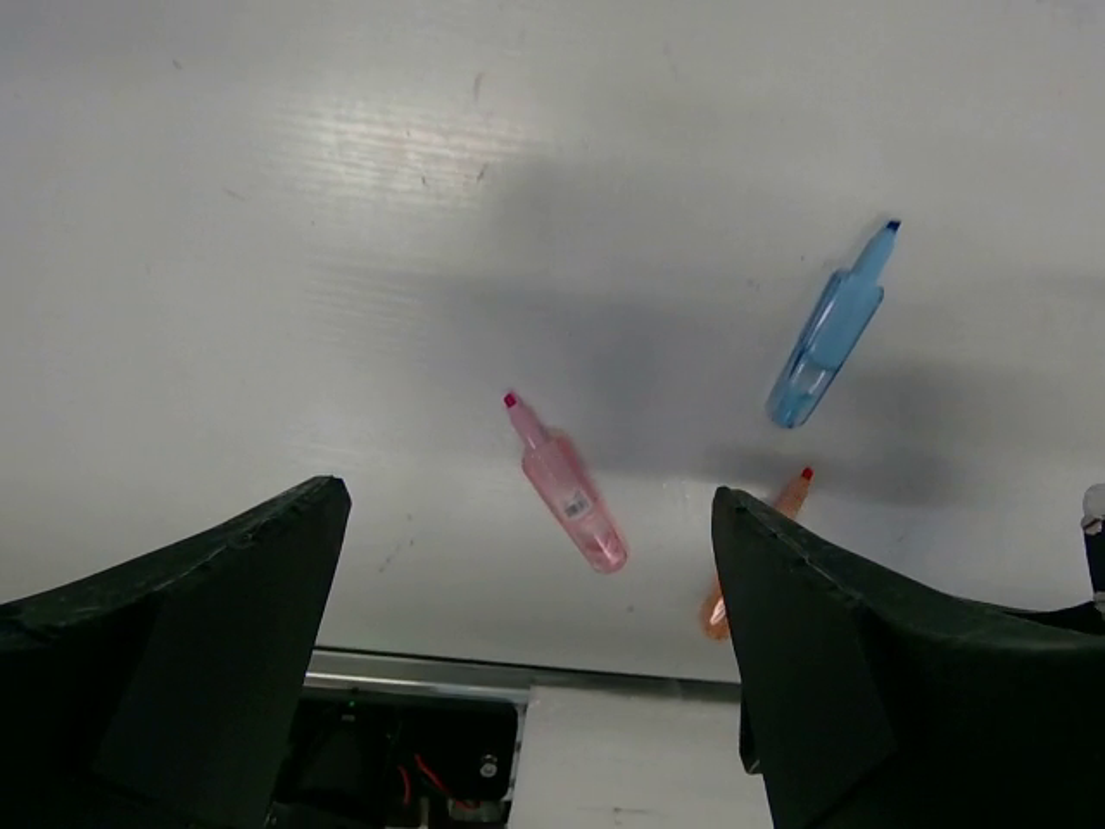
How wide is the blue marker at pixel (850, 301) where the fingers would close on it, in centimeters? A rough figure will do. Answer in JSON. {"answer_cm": 3}
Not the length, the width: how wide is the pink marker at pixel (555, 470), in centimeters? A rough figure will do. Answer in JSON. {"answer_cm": 3}
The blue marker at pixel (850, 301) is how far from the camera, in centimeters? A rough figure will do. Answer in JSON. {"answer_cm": 33}
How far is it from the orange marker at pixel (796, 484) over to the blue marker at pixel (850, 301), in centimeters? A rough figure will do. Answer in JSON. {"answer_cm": 10}
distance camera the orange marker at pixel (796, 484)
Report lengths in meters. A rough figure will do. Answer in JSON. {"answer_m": 0.37}
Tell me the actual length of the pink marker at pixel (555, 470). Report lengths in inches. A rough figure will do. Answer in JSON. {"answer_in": 5}
